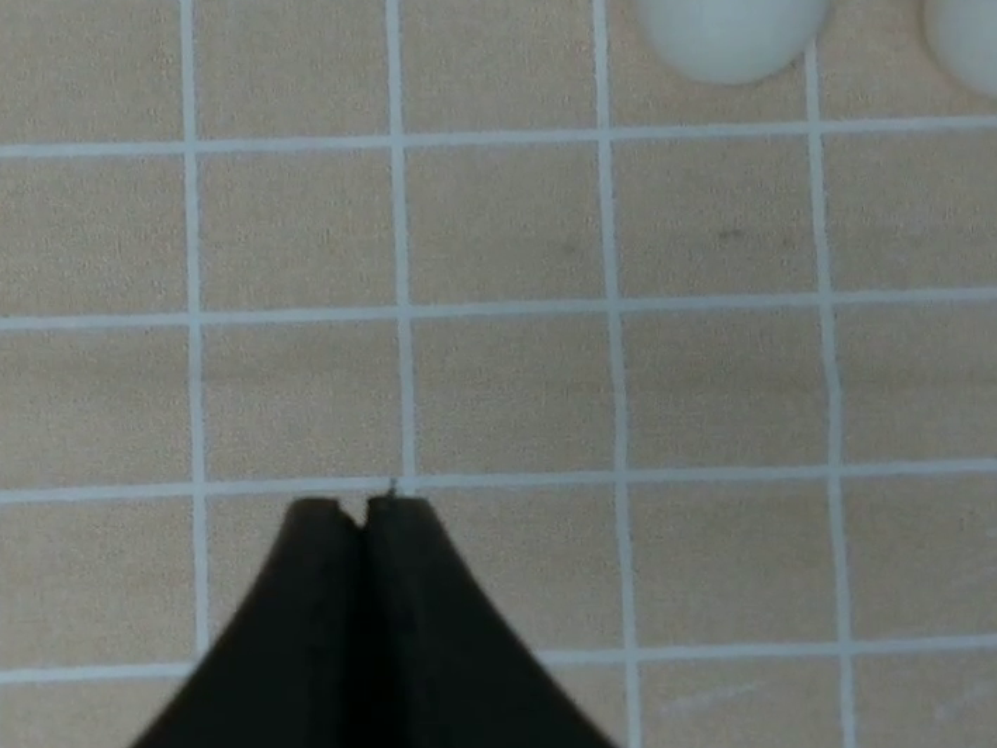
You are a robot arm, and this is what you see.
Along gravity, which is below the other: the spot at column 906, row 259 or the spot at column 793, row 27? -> spot at column 906, row 259
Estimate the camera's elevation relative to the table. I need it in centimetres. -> 28.7
